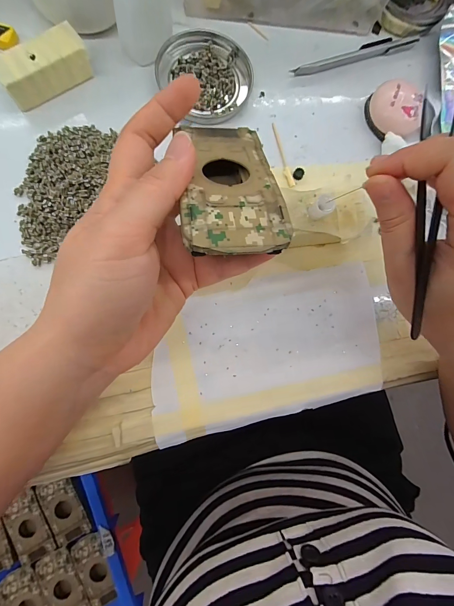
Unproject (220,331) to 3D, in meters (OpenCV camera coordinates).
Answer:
(-0.005, 0.022, 0.234)

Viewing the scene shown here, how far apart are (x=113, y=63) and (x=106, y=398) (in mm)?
271

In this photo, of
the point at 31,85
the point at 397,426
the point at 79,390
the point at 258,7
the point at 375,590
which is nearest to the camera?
the point at 79,390

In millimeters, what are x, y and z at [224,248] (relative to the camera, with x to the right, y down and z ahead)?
(-1, -23, 127)

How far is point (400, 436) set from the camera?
1.531 feet

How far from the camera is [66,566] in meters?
0.439

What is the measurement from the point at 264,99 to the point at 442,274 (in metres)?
0.211

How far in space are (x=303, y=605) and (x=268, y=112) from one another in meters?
0.351

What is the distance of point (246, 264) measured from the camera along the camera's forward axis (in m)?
0.164

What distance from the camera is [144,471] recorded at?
40.2 centimetres

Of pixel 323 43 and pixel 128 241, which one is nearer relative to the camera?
pixel 128 241

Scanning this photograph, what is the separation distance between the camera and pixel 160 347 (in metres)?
0.226

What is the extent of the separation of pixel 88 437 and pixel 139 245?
15.5 cm

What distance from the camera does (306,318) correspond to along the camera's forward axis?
0.244 m

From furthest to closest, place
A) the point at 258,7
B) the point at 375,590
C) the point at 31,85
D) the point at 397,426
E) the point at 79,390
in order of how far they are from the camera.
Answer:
the point at 397,426 > the point at 258,7 > the point at 31,85 > the point at 375,590 > the point at 79,390

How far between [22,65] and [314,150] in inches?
9.08

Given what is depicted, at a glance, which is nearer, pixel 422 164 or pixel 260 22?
pixel 422 164

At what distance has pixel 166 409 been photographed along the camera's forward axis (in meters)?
0.219

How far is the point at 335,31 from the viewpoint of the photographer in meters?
0.286

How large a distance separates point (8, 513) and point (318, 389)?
0.494 m

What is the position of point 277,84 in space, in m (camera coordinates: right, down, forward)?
(0.045, -0.194, 0.267)

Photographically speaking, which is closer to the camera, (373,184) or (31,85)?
(373,184)

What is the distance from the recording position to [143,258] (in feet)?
0.419
